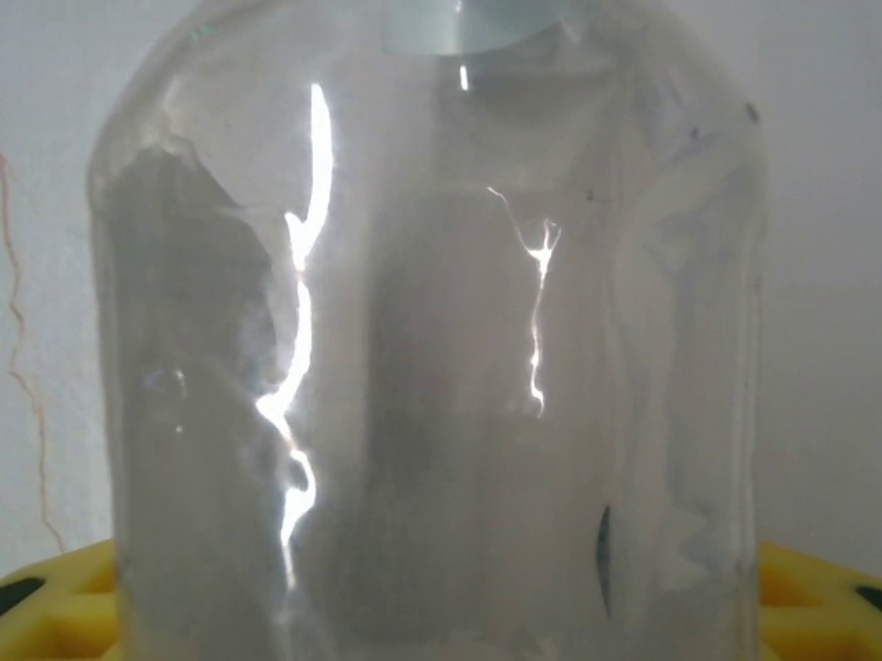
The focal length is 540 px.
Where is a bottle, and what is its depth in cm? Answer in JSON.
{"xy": [478, 150], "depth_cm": 11.8}
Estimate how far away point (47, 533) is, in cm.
10.9
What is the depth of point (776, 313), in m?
0.122
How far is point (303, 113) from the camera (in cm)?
11.7
